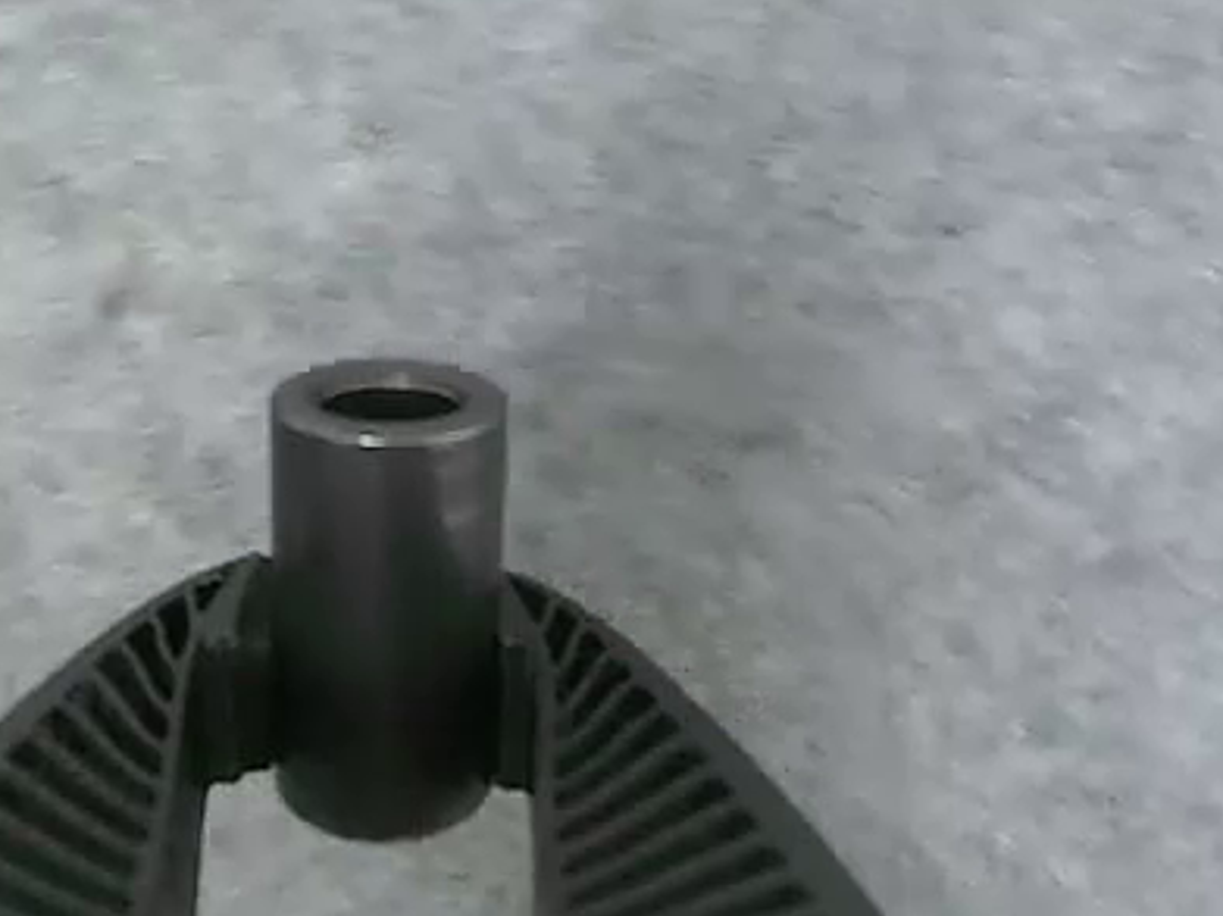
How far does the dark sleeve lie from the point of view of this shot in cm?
11.7
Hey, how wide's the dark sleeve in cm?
1.9
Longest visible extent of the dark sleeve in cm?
4.4
